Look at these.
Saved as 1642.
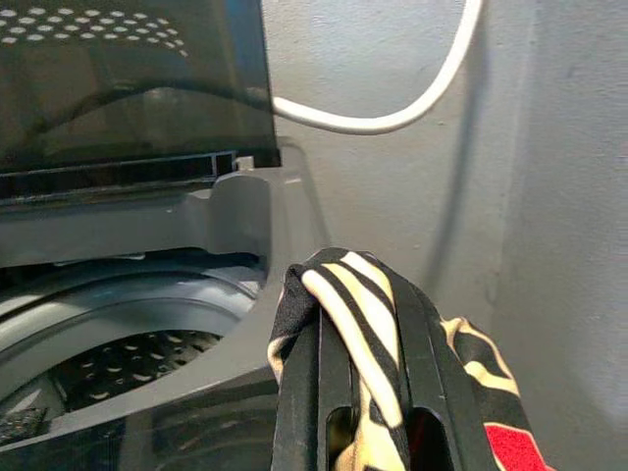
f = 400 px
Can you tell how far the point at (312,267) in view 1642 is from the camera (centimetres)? approximately 8.8 centimetres
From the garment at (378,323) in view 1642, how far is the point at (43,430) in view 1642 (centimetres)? approximately 15.8 centimetres
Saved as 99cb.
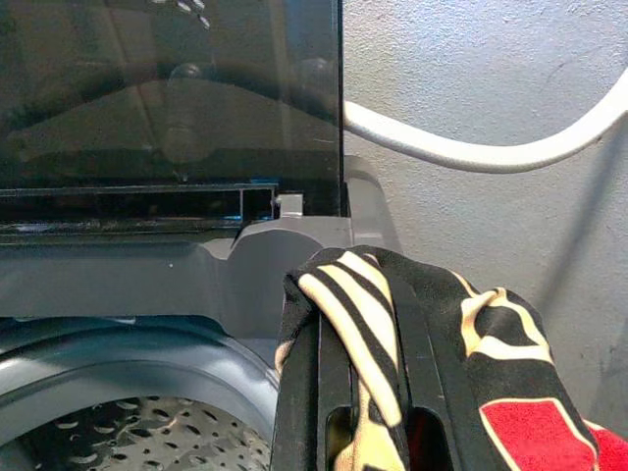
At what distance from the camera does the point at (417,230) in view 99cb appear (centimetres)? approximately 47.9 centimetres
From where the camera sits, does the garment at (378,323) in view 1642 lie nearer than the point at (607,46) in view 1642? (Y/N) Y
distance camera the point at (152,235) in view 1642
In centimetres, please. approximately 43.2 centimetres
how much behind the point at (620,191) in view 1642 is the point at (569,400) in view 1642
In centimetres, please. approximately 11.2 centimetres
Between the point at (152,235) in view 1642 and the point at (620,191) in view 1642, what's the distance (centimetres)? approximately 50.2 centimetres
